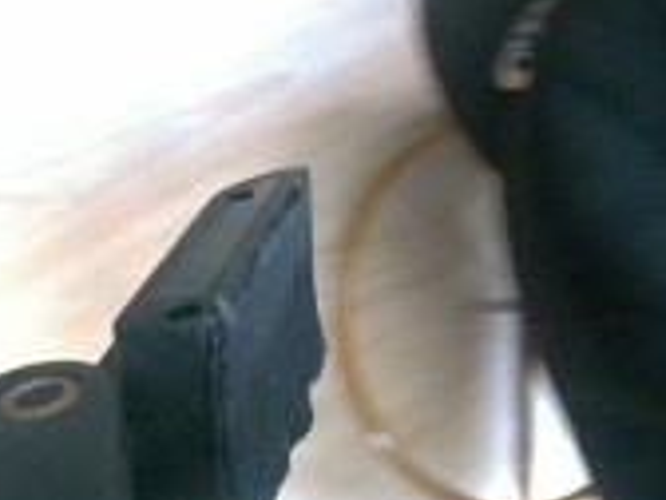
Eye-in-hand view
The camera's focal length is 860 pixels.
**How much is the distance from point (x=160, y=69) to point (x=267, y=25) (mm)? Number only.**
42

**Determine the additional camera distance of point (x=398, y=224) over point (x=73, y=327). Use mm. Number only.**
47

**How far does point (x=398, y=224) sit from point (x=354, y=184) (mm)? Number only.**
22

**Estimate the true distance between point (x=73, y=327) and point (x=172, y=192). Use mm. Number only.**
51

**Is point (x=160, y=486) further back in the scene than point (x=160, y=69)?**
no

